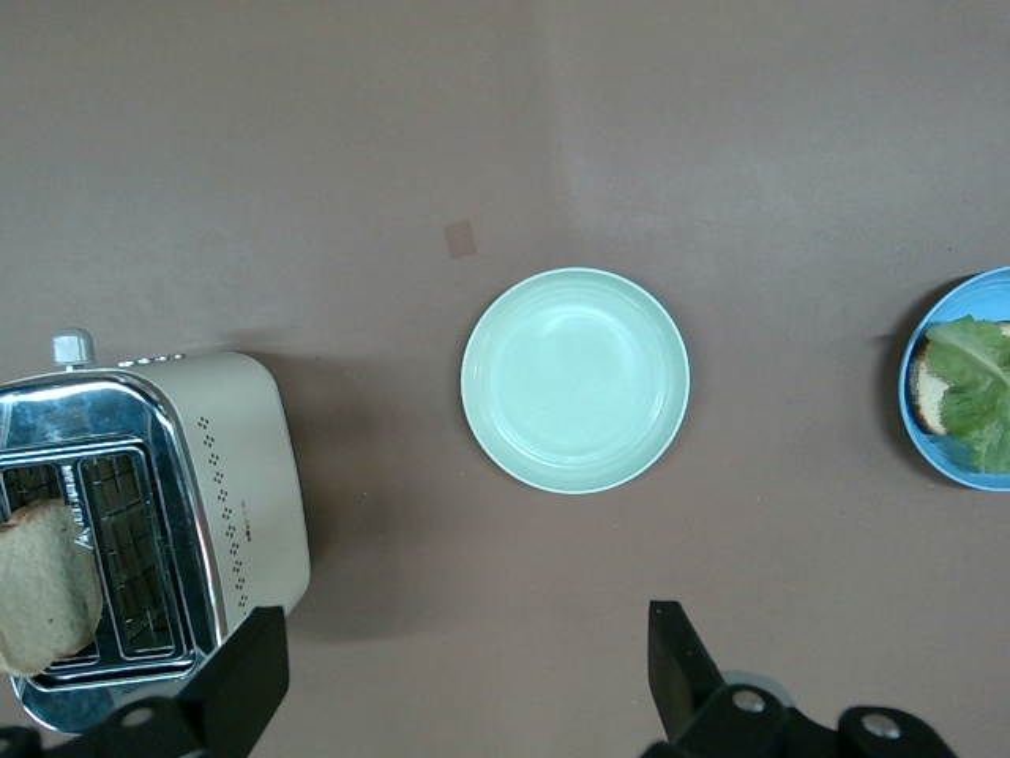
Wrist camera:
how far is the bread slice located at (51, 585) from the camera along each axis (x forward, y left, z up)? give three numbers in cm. 39.5, 29.9, -13.0
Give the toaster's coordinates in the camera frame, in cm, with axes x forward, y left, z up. 38.7, 21.9, -4.6
